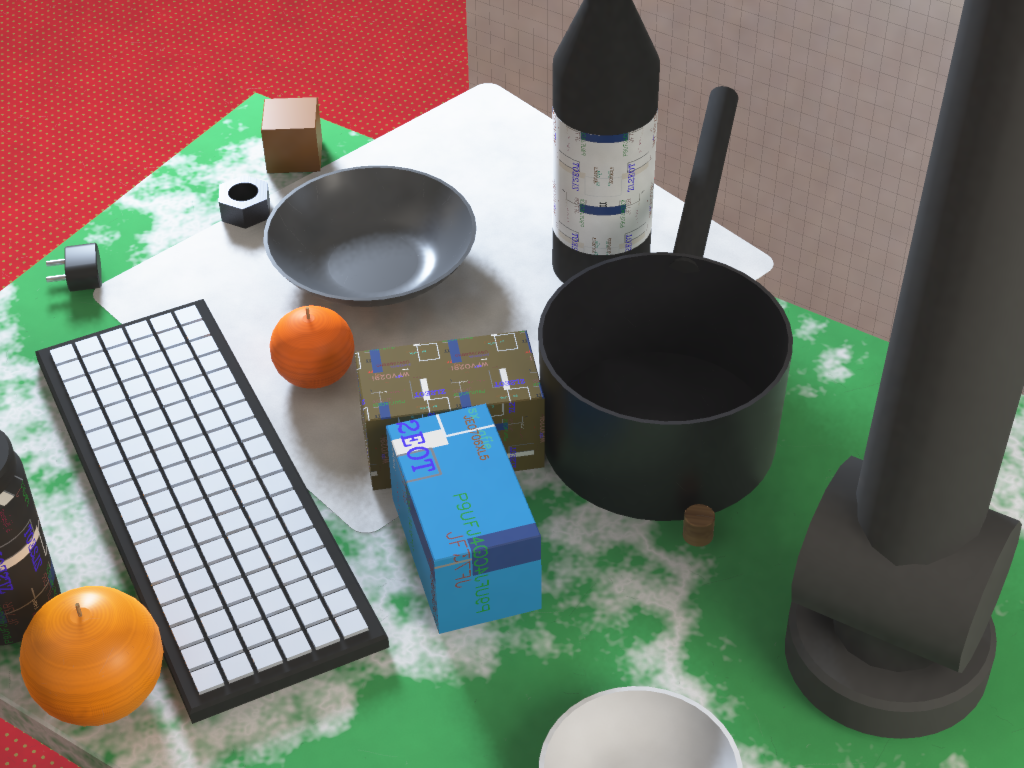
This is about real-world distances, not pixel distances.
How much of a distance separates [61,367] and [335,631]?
32.4 cm

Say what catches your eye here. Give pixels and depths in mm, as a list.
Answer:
- block (292, 135): 1447 mm

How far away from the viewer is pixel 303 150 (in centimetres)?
145.8

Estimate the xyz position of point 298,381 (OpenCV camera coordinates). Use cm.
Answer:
(-15.2, -0.2, 126.5)

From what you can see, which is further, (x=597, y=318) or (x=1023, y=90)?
(x=597, y=318)

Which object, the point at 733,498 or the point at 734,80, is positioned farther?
the point at 734,80

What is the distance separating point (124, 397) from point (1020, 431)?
63.3 centimetres

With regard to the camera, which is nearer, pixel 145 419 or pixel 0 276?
pixel 145 419

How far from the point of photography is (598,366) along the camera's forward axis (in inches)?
51.05

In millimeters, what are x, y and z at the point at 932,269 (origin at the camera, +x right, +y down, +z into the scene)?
(211, -57, 891)

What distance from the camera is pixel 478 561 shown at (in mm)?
1090

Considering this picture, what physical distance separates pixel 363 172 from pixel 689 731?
56.7 cm

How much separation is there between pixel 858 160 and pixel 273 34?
1.426 metres

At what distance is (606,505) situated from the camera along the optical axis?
1.198 meters

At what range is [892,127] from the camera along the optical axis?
63.98 inches

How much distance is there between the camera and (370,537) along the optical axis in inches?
46.76

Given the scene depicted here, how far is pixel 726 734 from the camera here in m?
1.038

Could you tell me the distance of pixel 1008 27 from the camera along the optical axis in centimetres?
79.9
